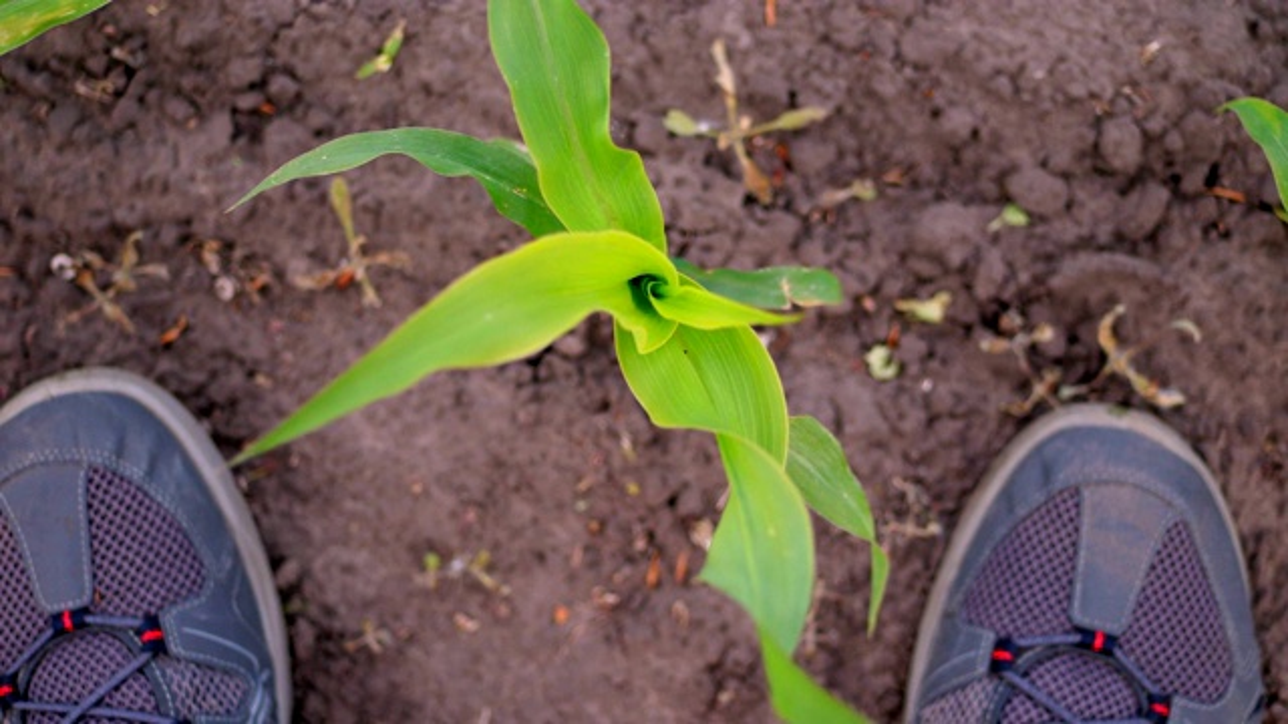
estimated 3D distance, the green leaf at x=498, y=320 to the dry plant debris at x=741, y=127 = 24.6 cm
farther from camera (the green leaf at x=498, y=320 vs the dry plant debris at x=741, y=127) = the dry plant debris
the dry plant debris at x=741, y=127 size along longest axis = 5.2 cm
